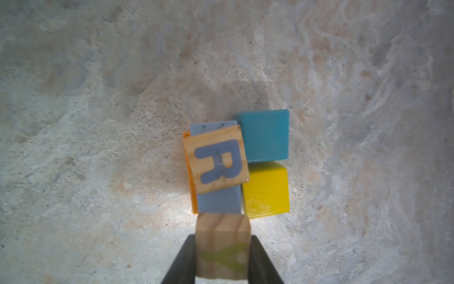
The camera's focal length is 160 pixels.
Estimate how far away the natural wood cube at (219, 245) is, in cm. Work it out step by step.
True size ≈ 2.8 cm
Opposite edges: (195, 245), (249, 247)
Size in pixels = sqrt((249 - 195)^2 + (247 - 245)^2) = 54 px
Distance from the camera = focal length * true size / size in pixels = 160 * 2.8 / 54 = 8.3 cm
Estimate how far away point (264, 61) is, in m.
0.118
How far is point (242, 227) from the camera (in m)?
0.084
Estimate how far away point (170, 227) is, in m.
0.136
